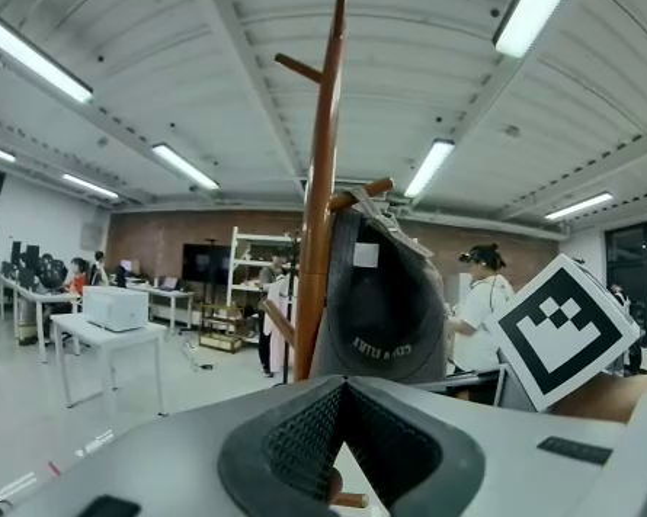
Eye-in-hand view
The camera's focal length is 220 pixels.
In camera coordinates, the point at (159, 267) has a depth of 4.10m.
Straight-line distance, the stand at (320, 192) to the point at (246, 238): 3.80m.
In the comparison between the stand at (320, 192) and the point at (188, 315), the closer to the camera is the stand at (320, 192).
The camera depth at the point at (197, 381) is 2.09m.
Looking at the point at (272, 180) and the point at (244, 154), the camera sits closer to the point at (244, 154).
The distance separating the point at (159, 267) and the point at (183, 260) is roughly 0.70m.
In this image, the depth of the point at (183, 260) is roughly 4.03m.
